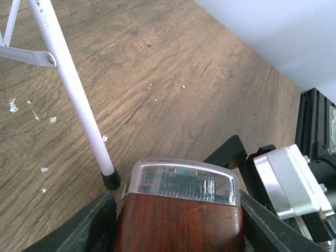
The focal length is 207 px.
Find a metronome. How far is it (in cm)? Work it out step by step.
Pixel: (181, 201)
Edge pixels: (124, 205), (240, 205)
Span in the image = 240 - 124 = 116 px
Actual span: about 4.3 cm
Distance from the camera = focal length * actual span / span in the image = 207 * 4.3 / 116 = 7.7 cm
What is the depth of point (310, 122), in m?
0.502
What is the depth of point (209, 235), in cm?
6.8
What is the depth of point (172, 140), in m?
0.315
